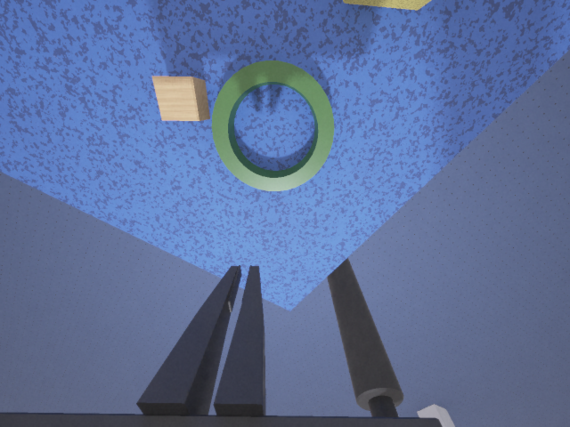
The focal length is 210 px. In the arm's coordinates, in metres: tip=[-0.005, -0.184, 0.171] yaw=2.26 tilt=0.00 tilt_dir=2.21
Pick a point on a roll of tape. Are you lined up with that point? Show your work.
Roll of tape: pixel (228, 118)
Where the gripper would land: (265, 187)
Offset right in the image ≈ -0.026 m
Offset up in the image ≈ 0.068 m
Image right, in the arm's axes = (cos(yaw), sin(yaw)) = (cos(2.26), sin(2.26)) = (-0.636, 0.772)
Image up, in the arm's axes = (-sin(yaw), cos(yaw)) = (-0.772, -0.636)
Move = offset right × image right + offset up × image up = -0.026 × (-0.636, 0.772) + 0.068 × (-0.772, -0.636) = (-0.036, -0.063) m
New position = tip + move = (-0.005, -0.184) + (-0.036, -0.063) = (-0.041, -0.247) m
Distance to move = √((-0.036)² + (-0.063)²) = 0.073 m
Lined up (within 0.02 m)? 0.073 ≥ 0.02, so no
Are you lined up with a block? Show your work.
Block: pixel (182, 98)
Where the gripper would land: (265, 187)
Offset right in the image ≈ -0.058 m
Offset up in the image ≈ 0.083 m
Image right, in the arm's axes = (cos(yaw), sin(yaw)) = (cos(2.26), sin(2.26)) = (-0.636, 0.772)
Image up, in the arm's axes = (-sin(yaw), cos(yaw)) = (-0.772, -0.636)
Move = offset right × image right + offset up × image up = -0.058 × (-0.636, 0.772) + 0.083 × (-0.772, -0.636) = (-0.027, -0.098) m
New position = tip + move = (-0.005, -0.184) + (-0.027, -0.098) = (-0.032, -0.282) m
Distance to move = √((-0.027)² + (-0.098)²) = 0.102 m
Lined up (within 0.02 m)? 0.102 ≥ 0.02, so no
